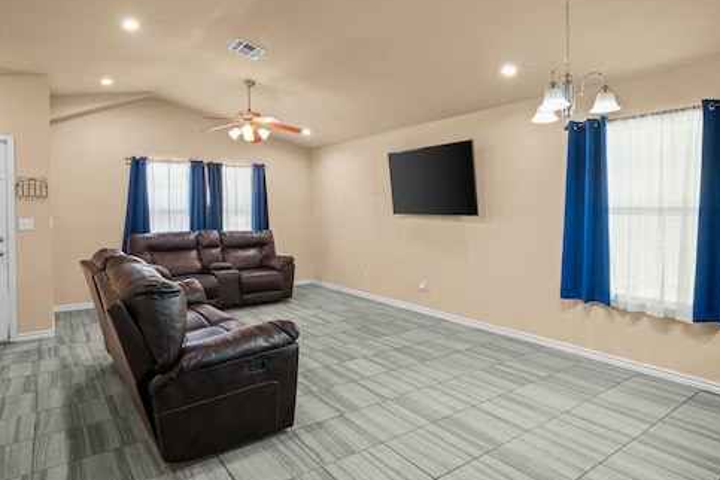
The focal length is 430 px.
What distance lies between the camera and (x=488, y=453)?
2.58 metres

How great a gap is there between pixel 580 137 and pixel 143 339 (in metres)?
3.97

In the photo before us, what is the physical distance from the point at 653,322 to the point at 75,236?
6879mm

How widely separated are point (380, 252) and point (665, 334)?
3.72m

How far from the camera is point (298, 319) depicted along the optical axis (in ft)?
18.2

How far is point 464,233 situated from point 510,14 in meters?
2.69

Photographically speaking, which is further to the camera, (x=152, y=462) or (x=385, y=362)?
(x=385, y=362)

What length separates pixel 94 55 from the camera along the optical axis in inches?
166

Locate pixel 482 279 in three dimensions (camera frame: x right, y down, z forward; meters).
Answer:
(1.42, 0.46, 5.15)

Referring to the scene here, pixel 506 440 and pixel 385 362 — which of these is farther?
pixel 385 362

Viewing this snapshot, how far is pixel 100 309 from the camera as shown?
344cm

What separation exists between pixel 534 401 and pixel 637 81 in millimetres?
2807

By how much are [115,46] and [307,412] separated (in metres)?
3.81

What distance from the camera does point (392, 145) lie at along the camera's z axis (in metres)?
6.29

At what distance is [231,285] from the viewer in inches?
240

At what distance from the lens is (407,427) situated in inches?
113

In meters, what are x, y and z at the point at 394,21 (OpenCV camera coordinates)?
(0.28, -1.80, 3.52)

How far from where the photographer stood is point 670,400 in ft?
11.0

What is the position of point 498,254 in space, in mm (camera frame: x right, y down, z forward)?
(1551, 153, 4951)

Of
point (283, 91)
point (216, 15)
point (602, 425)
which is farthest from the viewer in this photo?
point (283, 91)

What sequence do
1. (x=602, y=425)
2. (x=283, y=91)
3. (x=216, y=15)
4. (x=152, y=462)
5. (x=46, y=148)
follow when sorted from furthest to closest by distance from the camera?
(x=283, y=91) → (x=46, y=148) → (x=216, y=15) → (x=602, y=425) → (x=152, y=462)

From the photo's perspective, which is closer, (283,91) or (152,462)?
(152,462)

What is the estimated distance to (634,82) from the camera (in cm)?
377
